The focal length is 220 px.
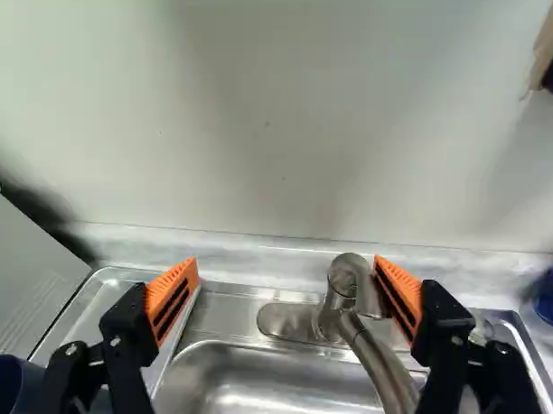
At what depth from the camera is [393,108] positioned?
0.697 ft

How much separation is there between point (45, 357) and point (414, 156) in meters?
0.640

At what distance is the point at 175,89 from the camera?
0.762 ft

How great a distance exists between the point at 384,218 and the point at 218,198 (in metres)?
0.255

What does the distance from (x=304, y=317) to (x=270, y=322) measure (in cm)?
6.0

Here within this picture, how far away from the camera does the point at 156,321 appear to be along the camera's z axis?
123 mm

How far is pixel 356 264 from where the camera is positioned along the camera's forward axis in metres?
0.218

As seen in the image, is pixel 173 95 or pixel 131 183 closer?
pixel 173 95

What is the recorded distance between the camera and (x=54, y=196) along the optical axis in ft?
1.309

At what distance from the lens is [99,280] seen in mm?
440

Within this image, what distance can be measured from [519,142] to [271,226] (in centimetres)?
32.2

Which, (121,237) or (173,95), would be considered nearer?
(173,95)

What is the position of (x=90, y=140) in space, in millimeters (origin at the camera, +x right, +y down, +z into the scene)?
(-250, -90, 296)

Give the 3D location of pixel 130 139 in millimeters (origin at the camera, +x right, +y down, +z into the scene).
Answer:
(-189, -88, 286)

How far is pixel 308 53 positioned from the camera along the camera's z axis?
19.2cm

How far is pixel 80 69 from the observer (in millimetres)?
230

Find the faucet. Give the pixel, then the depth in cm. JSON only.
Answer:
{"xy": [379, 360], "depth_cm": 17.4}

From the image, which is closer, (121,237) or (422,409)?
(422,409)
